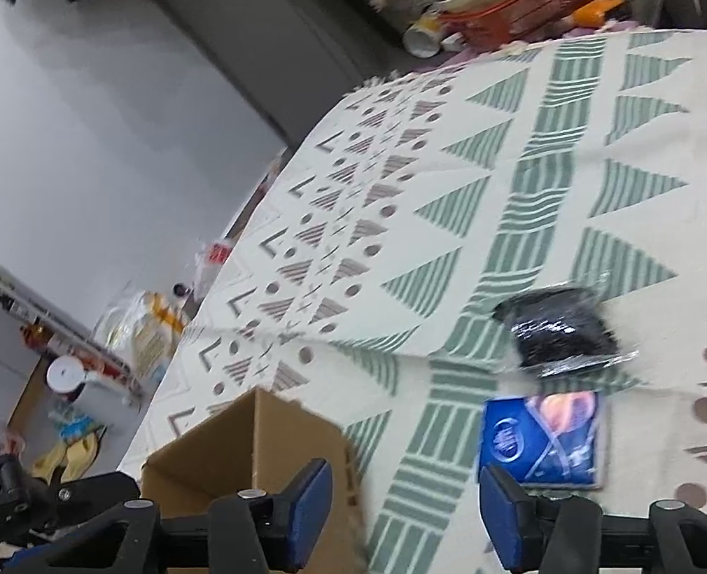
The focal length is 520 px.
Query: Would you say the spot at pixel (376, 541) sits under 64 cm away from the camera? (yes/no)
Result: Yes
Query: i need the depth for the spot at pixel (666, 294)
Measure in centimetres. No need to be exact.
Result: Close to 28 cm.
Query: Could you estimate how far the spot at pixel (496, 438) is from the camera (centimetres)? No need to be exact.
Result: Estimated at 27 cm.
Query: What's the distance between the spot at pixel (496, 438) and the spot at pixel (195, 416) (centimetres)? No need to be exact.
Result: They're about 35 cm apart.
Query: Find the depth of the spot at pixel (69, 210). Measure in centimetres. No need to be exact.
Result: Its depth is about 128 cm.
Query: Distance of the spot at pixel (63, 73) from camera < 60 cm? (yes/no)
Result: No
